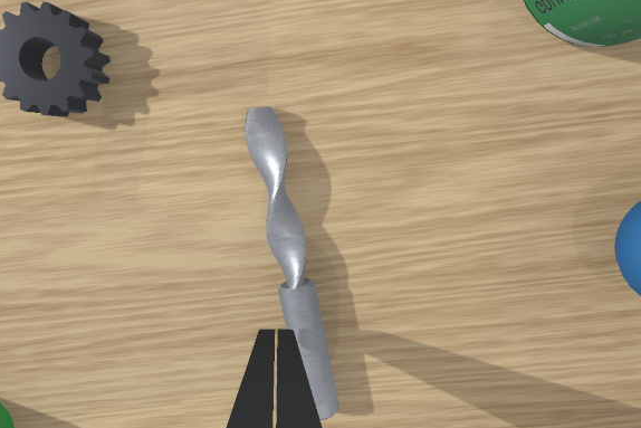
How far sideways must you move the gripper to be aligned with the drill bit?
right: 0.5 cm
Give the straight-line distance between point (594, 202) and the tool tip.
11.3 cm
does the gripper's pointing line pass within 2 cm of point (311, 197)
nope
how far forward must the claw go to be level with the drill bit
1.3 cm
